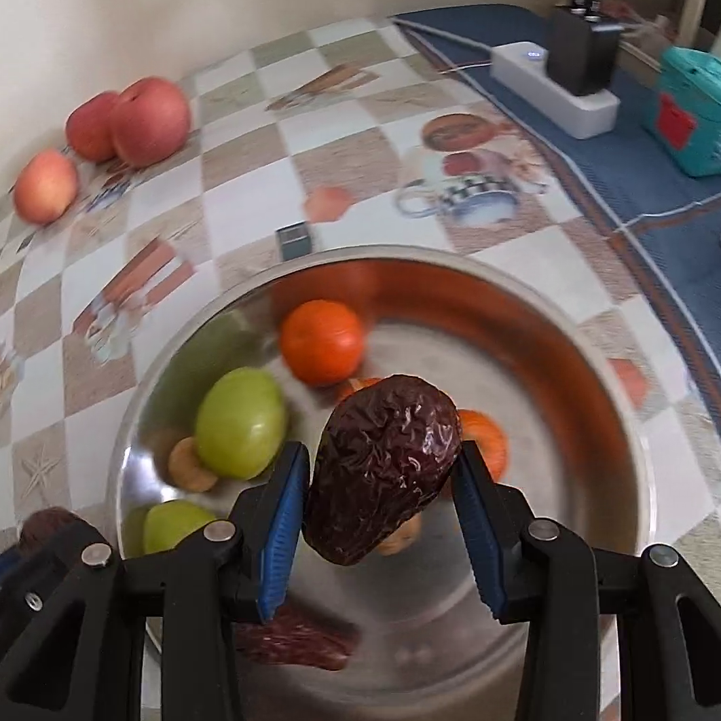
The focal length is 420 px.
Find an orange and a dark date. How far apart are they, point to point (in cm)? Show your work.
Orange: at (322, 341), depth ~ 17.5 cm
Dark date: at (297, 638), depth ~ 13.1 cm
Offset across the image ~ 11.6 cm
Depth offset = 17.5 - 13.1 = 4.4 cm
Total distance = sqrt(offset across the image**2 + depth offset**2) = sqrt(11.6**2 + 4.4**2) = 12.4 cm
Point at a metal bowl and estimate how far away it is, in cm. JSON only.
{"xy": [615, 423], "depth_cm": 14.5}
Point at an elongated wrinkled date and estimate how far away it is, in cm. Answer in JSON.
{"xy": [381, 465], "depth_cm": 9.9}
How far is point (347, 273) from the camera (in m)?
0.194
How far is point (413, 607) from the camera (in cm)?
15.1
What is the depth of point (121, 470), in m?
0.159
